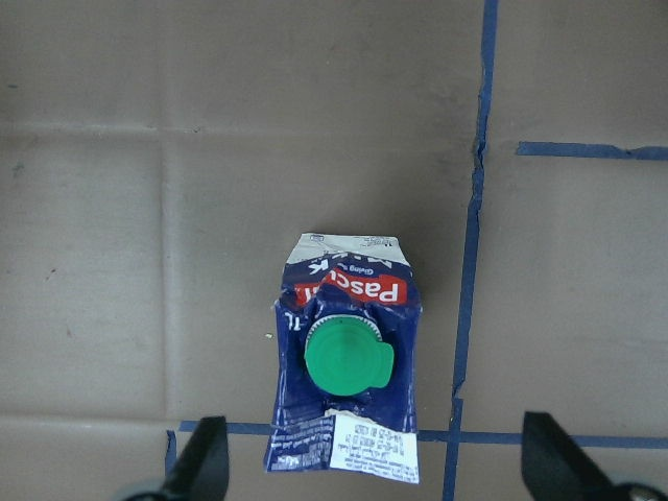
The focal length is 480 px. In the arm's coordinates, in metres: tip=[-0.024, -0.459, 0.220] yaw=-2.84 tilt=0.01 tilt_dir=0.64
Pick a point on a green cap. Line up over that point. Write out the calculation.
Green cap: pixel (349, 359)
Spot straight below the gripper: (367, 387)
Gap right in the image ~ -0.008 m
Gap up in the image ~ 0.012 m
Image right, in the arm's axes = (cos(yaw), sin(yaw)) = (cos(-2.84), sin(-2.84)) = (-0.955, -0.297)
Image up, in the arm's axes = (-sin(yaw), cos(yaw)) = (0.297, -0.955)
Move = gap right * image right + gap up * image up = -0.008 * (-0.955, -0.297) + 0.012 * (0.297, -0.955) = (0.011, -0.009) m
New position = tip + move = (-0.024, -0.459) + (0.011, -0.009) = (-0.013, -0.468) m
Length of the move = sqrt(0.011**2 + (-0.009)**2) = 0.014 m
Lined up before the move (within 0.02 m)? 0.014 < 0.02, so yes
